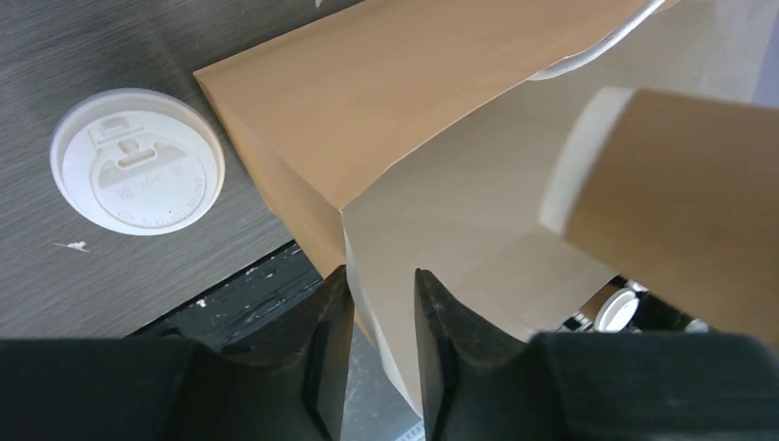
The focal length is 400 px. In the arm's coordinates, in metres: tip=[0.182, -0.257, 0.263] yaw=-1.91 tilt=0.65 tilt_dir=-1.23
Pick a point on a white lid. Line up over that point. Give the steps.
White lid: at (136, 147)
Where the gripper would land: (240, 128)
Error right in the image: about -0.074 m
Error up in the image: about 0.021 m (measured in the arm's xy plane; from this camera angle, the point appears below the landing spot)
Image right, in the arm's axes = (cos(yaw), sin(yaw)) = (cos(-1.91), sin(-1.91)) = (-0.333, -0.943)
Image up, in the arm's axes = (-sin(yaw), cos(yaw)) = (0.943, -0.333)
Move = error right * image right + error up * image up = -0.074 * (-0.333, -0.943) + 0.021 * (0.943, -0.333) = (0.044, 0.063) m
Target = tip + move = (0.182, -0.257) + (0.044, 0.063) = (0.226, -0.194) m
Distance to move = sqrt(0.044^2 + 0.063^2) = 0.077 m
Already lined up (within 0.02 m)? 0.077 >= 0.02, so no
